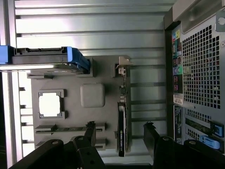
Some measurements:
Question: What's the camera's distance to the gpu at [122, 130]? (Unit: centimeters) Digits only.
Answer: 23.2

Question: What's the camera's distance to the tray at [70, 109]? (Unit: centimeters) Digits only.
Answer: 30.2

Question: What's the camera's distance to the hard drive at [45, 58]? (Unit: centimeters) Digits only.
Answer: 15.3

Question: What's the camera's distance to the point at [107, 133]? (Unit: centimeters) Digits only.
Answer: 30.7

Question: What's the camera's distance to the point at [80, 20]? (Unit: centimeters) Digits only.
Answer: 30.5

